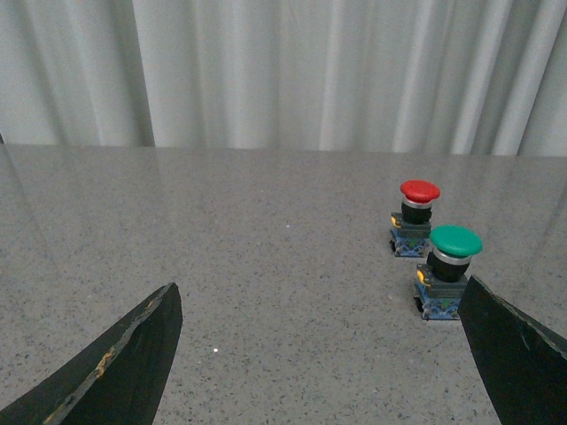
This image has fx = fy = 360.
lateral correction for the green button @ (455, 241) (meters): right by 0.120
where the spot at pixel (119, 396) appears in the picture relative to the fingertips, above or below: below
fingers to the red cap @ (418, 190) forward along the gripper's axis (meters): 0.233
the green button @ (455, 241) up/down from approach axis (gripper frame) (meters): down by 0.081
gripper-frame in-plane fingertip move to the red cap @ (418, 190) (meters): right by 0.123, down by 0.083
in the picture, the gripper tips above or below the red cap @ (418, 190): below
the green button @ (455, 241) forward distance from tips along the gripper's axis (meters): 0.142
